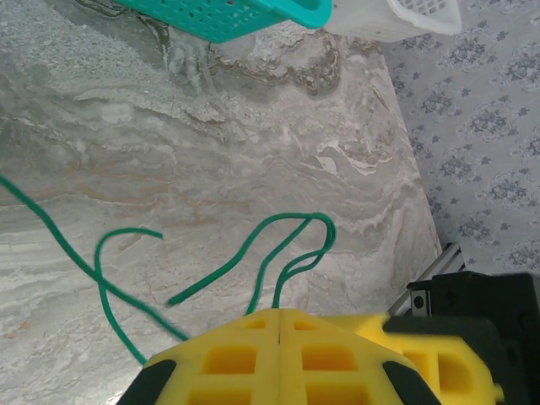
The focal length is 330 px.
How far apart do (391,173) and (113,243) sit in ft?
1.288

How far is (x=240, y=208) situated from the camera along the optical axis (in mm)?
297

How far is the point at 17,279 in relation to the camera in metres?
0.187

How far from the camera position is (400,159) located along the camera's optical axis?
0.509m

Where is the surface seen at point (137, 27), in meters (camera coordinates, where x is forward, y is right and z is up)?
(0.261, -0.108, 0.140)

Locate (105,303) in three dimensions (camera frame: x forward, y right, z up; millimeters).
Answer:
(215, -110, -66)

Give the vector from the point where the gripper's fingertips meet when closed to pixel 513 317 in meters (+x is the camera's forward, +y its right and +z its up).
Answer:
(0.023, 0.084, -0.006)

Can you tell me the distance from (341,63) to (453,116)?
9.48 inches

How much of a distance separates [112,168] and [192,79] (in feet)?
0.357

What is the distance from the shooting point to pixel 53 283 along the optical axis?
7.79 inches

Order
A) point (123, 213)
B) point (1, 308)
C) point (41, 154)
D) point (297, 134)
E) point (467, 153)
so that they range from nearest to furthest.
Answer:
point (1, 308)
point (41, 154)
point (123, 213)
point (297, 134)
point (467, 153)

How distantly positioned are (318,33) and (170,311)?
374 mm

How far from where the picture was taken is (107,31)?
0.803ft

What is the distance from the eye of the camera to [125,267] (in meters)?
0.226

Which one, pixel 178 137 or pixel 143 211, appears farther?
pixel 178 137

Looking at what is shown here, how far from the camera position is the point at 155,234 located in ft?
0.800

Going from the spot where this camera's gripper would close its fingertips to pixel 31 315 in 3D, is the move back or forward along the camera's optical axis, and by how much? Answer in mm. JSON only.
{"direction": "forward", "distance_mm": 96}

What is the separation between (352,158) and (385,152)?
87 mm

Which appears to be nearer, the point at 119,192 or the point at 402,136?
the point at 119,192

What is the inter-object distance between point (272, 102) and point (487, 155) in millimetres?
398

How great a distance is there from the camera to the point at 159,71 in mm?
267

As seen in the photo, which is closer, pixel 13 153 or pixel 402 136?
pixel 13 153

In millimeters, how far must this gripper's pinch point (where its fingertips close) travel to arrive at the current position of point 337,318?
24

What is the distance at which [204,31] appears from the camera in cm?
28.1

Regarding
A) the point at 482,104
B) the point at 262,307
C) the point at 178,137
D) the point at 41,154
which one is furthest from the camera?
the point at 482,104

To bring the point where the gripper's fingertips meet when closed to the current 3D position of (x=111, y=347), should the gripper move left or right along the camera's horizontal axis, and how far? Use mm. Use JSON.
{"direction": "left", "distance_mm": 107}

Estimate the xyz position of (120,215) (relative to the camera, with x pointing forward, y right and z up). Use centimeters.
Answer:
(23.0, -10.7, -0.9)
